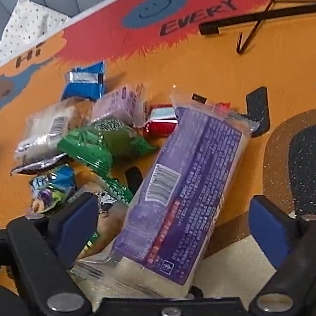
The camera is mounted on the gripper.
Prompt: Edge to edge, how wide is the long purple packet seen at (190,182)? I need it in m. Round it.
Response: Roughly 0.05 m

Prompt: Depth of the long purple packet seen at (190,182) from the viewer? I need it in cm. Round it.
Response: Roughly 20 cm

